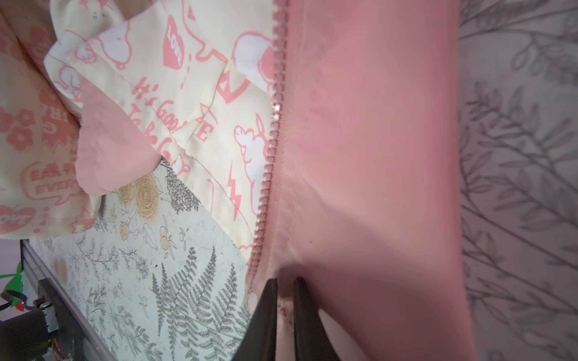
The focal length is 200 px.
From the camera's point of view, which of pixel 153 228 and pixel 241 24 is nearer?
pixel 241 24

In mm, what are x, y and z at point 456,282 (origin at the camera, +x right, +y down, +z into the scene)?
(57, 33, 67)

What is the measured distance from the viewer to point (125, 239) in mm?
197

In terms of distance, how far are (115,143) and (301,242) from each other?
160 millimetres

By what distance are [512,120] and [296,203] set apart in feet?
0.25

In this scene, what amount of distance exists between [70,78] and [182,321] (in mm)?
191

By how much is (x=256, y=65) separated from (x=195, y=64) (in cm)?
5.3

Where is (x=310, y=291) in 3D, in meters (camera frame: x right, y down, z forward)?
(0.011, 0.048, 0.091)

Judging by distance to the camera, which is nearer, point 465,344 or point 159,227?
point 465,344

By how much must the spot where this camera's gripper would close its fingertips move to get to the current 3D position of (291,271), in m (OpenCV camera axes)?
(0.004, -0.009, 0.001)

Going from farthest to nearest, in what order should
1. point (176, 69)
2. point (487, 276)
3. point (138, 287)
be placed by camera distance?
point (138, 287)
point (176, 69)
point (487, 276)

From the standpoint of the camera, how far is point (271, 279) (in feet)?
0.29

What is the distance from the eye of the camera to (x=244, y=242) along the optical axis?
0.374 feet

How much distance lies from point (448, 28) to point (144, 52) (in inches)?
6.06

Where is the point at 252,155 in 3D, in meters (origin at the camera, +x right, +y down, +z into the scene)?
(-0.017, -0.010, 0.102)

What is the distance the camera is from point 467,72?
0.212 feet

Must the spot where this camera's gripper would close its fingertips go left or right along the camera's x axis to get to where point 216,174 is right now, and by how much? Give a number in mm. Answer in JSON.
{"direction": "left", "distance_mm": 40}

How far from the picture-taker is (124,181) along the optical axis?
169 mm

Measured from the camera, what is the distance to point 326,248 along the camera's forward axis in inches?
3.42

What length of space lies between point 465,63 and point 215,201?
12.6 centimetres

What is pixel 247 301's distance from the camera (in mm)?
115

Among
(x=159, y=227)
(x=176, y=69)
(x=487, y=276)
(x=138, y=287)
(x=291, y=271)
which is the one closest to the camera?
(x=487, y=276)

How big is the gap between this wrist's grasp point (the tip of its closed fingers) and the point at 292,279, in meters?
0.007

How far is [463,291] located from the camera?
0.219 ft

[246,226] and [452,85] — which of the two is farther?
[246,226]

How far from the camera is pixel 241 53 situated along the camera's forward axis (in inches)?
3.08

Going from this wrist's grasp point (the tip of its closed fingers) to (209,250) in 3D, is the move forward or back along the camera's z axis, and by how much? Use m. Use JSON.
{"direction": "forward", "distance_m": 0.039}
